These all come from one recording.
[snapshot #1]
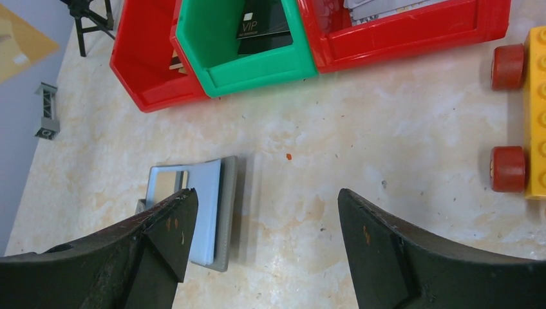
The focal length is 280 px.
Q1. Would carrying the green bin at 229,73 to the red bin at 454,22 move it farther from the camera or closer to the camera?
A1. Closer.

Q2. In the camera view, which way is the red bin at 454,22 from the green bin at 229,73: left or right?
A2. Right.

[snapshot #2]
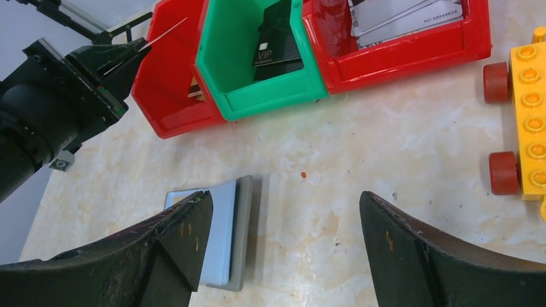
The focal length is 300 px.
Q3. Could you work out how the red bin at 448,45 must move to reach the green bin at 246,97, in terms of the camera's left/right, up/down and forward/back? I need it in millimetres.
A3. 155 mm to the left, then 19 mm down, then 91 mm forward.

